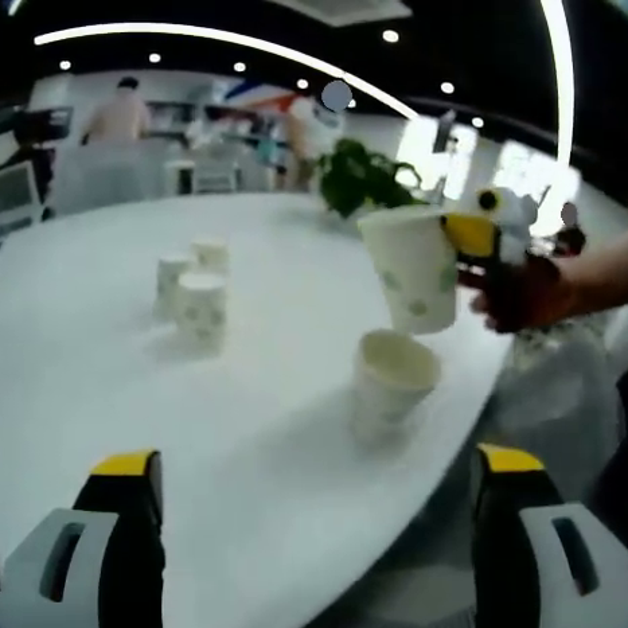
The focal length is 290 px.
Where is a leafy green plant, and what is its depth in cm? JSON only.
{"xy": [358, 175], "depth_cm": 69.3}
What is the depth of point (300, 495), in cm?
20.1
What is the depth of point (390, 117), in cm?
434.3
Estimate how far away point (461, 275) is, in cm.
25.3
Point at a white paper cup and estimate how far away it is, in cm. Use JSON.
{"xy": [201, 316], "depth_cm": 28.4}
